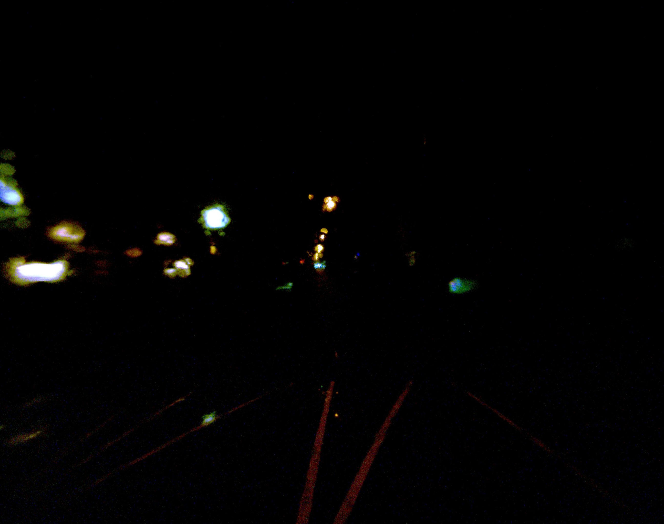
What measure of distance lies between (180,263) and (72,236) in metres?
3.06

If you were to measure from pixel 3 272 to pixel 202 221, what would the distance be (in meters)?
5.56

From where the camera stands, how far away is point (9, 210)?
6554mm

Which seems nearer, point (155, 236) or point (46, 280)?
point (46, 280)

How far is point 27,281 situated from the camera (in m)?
6.70

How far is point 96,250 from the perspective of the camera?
810cm

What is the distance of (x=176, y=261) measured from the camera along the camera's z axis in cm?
938

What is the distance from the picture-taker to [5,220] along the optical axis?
6482mm

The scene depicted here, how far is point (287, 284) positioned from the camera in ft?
43.4

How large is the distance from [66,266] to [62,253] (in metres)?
0.42

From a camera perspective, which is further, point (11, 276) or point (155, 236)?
point (155, 236)

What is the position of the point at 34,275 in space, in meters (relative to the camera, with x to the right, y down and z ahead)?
(-8.67, 0.31, 6.78)

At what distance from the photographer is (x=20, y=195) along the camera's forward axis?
6.66 m

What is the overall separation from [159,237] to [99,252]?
1.83m

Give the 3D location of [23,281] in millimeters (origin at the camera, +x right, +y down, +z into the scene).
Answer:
(-8817, 480, 6632)

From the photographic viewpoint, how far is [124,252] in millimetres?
8642

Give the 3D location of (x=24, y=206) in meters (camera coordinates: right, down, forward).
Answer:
(-8.89, -1.68, 6.72)

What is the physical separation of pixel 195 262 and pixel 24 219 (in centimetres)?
462

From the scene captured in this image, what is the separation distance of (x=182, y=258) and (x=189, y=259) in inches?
9.2

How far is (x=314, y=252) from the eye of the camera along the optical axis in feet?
190
